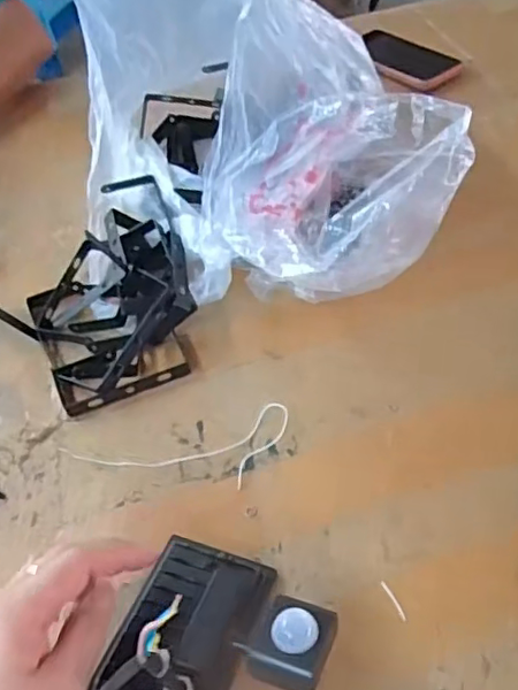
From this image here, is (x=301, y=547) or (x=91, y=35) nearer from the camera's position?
(x=301, y=547)

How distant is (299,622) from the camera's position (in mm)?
326

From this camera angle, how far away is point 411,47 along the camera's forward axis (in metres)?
0.91

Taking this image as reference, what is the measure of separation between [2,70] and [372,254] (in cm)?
59.1

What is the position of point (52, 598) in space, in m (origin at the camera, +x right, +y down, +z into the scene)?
(-0.095, 0.118, 0.305)

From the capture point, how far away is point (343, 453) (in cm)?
46.4

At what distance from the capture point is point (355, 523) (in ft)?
1.39

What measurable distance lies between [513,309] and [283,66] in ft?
0.94

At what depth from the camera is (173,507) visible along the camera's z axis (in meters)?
0.45

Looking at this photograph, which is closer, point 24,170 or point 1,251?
point 1,251

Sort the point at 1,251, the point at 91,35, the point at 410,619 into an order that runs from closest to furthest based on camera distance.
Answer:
the point at 410,619 < the point at 91,35 < the point at 1,251

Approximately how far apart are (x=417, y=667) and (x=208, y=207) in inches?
14.21

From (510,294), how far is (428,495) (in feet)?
0.81

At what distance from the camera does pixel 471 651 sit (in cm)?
35.7

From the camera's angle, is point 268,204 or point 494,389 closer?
point 494,389

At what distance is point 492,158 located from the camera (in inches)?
27.22

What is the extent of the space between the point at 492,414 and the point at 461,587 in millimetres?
151

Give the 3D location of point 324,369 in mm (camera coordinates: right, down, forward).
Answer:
(53, 20, 526)

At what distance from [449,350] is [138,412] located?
26.2 centimetres

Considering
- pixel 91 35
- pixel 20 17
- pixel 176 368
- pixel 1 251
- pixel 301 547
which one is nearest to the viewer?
pixel 301 547

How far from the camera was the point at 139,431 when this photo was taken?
19.81 inches

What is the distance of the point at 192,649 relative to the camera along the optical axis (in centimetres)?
35.7

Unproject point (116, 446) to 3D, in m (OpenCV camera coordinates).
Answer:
(-0.106, 0.077, 0.498)
